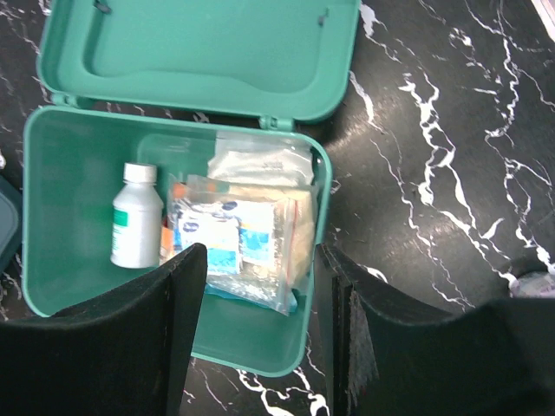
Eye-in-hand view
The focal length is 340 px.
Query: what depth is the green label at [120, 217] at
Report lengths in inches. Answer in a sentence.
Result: The camera is 12.5 in from the green label at [120, 217].
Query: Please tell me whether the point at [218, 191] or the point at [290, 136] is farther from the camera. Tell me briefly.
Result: Looks like the point at [218, 191].
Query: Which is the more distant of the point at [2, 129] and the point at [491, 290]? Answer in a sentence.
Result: The more distant is the point at [2, 129].
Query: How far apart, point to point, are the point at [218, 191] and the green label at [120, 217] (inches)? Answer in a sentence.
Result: That's roughly 4.2 in.
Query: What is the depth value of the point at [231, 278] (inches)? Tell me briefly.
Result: Close to 10.9 in.
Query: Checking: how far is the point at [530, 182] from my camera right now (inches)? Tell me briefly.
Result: About 11.3 in.
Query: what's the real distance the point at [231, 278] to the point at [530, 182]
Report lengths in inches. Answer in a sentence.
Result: I get 10.4 in.
